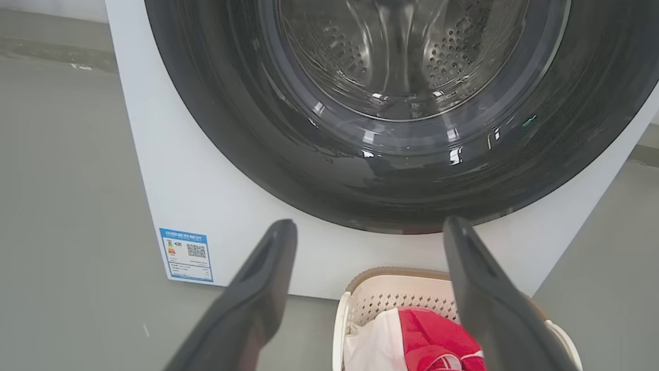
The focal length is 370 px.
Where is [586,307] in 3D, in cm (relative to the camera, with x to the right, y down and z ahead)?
(57.9, 27.6, 77.1)

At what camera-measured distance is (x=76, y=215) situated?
0.78 m

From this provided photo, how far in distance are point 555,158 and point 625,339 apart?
1.922ft

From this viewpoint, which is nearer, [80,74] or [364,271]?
[364,271]

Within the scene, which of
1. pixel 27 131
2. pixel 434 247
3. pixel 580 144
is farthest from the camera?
pixel 27 131

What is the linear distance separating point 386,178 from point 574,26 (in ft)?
0.88

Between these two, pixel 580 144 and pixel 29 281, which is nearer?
pixel 580 144

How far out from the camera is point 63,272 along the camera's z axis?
674 mm

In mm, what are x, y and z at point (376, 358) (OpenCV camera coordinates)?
(67, 248, 522)

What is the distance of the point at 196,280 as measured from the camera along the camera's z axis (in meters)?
0.68

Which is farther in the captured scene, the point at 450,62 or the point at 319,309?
the point at 319,309

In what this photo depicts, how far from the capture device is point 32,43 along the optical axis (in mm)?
1223

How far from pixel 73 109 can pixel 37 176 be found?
0.31 m

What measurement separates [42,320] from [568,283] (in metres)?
1.03

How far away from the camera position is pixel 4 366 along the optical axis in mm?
538

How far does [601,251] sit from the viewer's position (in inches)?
36.81

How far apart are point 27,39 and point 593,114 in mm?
1521

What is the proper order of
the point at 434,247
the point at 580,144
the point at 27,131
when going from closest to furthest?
the point at 580,144
the point at 434,247
the point at 27,131

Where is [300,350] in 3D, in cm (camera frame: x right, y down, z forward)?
(-4.6, 27.1, 61.4)

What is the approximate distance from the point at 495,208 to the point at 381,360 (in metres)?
0.27

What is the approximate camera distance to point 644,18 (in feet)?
1.05

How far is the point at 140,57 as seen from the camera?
0.44 meters

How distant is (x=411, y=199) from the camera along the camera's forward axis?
485 mm
